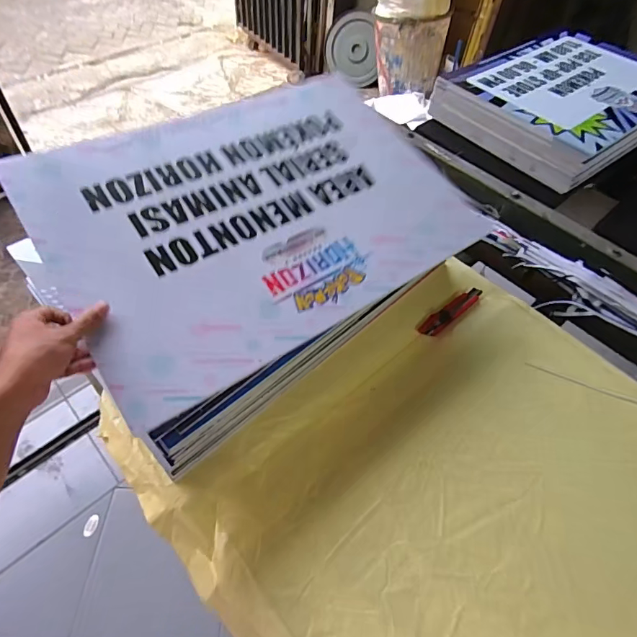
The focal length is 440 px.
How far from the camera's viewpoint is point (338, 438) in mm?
625

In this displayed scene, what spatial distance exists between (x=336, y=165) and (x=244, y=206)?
0.17 meters

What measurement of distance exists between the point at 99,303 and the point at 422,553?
48.0cm

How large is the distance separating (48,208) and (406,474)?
0.57 meters

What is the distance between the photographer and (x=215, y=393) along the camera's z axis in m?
0.50

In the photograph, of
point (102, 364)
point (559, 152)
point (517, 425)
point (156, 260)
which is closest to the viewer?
point (102, 364)

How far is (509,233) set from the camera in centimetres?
80.1

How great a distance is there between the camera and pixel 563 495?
58.2 cm

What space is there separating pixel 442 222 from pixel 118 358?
495 mm

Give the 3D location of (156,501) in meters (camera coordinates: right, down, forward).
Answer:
(-0.203, 0.227, 0.564)

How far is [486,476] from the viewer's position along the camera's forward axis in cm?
59.4

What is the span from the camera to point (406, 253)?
654mm

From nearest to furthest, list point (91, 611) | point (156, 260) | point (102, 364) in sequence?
point (102, 364), point (156, 260), point (91, 611)

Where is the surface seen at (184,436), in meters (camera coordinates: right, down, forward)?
(-0.159, 0.139, 0.532)

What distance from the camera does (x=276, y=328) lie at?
0.56m

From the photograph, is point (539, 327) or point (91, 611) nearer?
point (539, 327)

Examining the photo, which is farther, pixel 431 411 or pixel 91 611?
pixel 91 611

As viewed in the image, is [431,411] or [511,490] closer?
[511,490]

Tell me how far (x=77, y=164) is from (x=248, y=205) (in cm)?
23.7

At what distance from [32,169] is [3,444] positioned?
1.207 feet

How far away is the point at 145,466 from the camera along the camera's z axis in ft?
1.91

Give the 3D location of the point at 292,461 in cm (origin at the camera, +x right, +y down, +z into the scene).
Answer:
(-3.5, 19.0, 60.1)

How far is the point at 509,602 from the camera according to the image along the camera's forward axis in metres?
0.52
